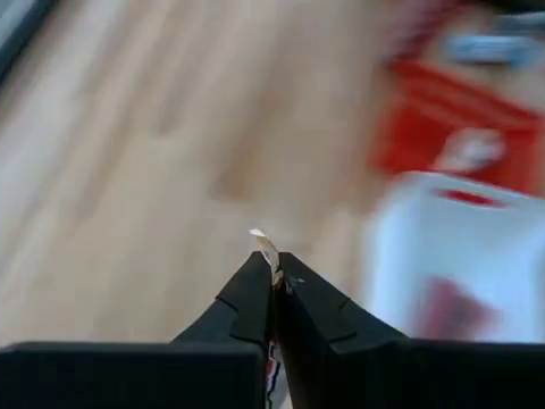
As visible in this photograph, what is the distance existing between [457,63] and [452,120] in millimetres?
107

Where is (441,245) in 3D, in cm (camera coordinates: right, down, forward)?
(16.6, 4.1, 37.9)

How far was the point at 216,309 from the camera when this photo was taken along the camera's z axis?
0.069 metres

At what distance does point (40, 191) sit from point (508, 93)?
536 millimetres

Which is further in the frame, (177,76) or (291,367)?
(177,76)

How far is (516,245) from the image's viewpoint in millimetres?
365

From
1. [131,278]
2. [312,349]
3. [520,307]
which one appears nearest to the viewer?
[312,349]

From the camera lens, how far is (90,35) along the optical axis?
1.303 ft

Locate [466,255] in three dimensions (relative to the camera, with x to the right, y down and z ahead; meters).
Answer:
(0.191, 0.050, 0.381)

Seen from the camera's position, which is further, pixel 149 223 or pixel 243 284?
pixel 149 223

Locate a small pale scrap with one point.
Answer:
(265,243)

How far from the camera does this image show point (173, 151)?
1.206 ft

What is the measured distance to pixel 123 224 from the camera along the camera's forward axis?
1.095 ft

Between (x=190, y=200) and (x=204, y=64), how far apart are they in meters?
0.165

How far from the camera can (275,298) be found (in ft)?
0.294

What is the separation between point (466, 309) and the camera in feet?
1.174

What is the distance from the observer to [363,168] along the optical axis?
1.308 feet

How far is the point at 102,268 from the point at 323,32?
36.9 centimetres
